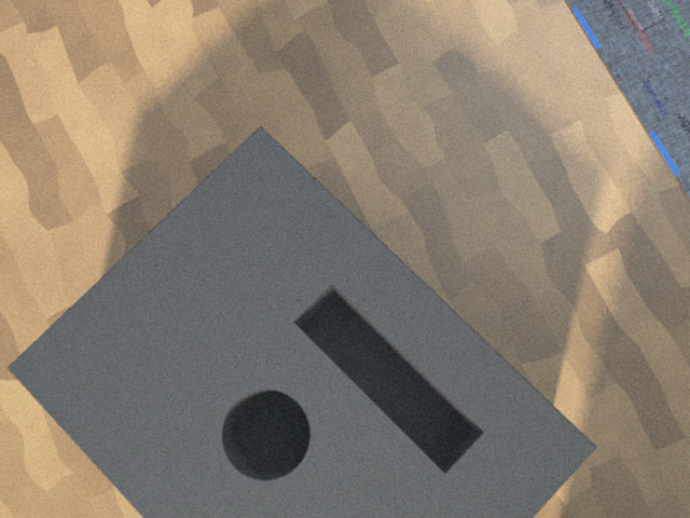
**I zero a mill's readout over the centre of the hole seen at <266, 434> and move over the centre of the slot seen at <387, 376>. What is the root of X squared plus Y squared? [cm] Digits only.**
4.5

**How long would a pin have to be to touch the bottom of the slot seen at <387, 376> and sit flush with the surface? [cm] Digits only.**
2.3

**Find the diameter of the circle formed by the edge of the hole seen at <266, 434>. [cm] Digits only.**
3.0

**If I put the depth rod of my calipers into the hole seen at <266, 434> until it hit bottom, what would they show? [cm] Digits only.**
2.9

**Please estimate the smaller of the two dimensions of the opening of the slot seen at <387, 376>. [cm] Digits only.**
1.9

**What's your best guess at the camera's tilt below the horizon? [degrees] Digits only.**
79

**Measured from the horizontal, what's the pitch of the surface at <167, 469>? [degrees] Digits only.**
0

